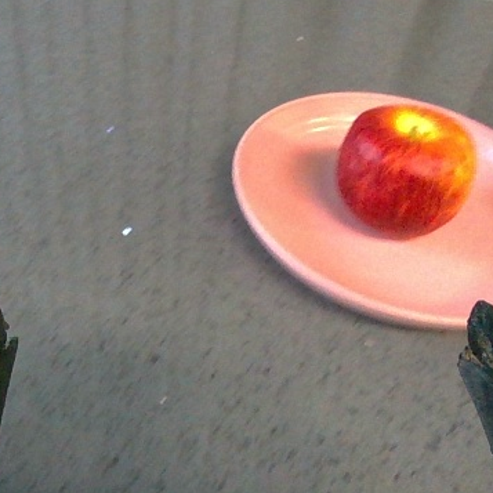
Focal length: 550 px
- How far the fingers are from the apple?
Options: 0.103 meters | 0.206 meters
- 0.206 meters
